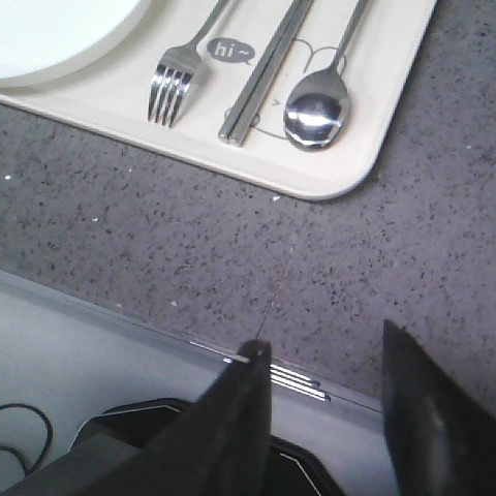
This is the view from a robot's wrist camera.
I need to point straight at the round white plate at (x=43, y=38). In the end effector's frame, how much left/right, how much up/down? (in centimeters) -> 18.2 left, then 7.4 up
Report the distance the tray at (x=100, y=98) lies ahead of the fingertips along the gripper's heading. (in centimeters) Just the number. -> 22.6
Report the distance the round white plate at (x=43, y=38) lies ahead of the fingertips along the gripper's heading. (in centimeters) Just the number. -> 25.5
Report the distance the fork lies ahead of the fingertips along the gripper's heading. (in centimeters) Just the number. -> 22.1
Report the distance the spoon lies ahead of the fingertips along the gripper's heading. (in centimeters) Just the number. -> 20.1
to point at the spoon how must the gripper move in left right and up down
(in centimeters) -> 0.6 left, then 3.4 up
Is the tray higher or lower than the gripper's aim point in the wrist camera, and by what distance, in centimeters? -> 3.9 up
